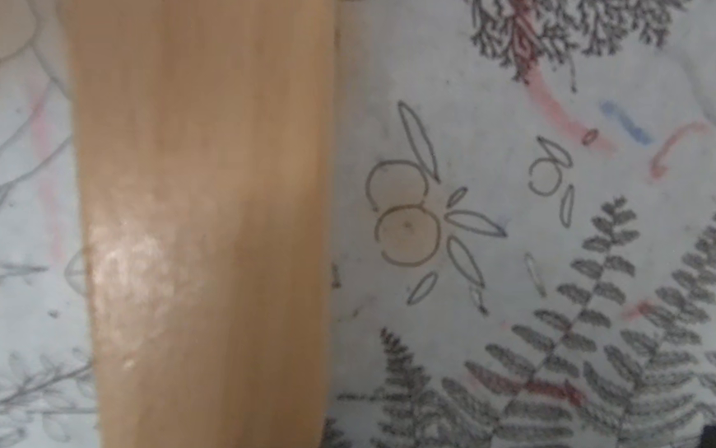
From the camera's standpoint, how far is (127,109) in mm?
76

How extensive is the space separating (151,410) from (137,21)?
50mm

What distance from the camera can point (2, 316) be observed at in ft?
0.337

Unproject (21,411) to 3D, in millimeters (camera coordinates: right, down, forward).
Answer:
(-50, 26, 108)

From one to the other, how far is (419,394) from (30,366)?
0.200 feet

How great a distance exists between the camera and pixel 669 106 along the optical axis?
8.2cm

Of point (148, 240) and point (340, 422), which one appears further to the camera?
point (340, 422)

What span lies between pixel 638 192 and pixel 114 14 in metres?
0.080

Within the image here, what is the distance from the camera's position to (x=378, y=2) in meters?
0.081

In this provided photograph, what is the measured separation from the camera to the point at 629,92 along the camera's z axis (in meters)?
0.082

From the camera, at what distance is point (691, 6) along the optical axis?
0.250ft

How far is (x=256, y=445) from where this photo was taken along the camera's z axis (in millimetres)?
93

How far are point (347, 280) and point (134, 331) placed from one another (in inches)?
1.17

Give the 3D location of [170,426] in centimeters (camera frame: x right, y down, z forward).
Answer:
(-2.5, 2.6, 9.3)

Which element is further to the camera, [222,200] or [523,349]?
[523,349]

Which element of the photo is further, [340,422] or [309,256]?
[340,422]

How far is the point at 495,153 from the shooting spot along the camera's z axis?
0.288 ft

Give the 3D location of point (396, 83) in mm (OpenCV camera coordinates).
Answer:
(6, -20, 85)

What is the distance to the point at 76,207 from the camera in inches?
3.78

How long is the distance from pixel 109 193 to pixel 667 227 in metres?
0.085
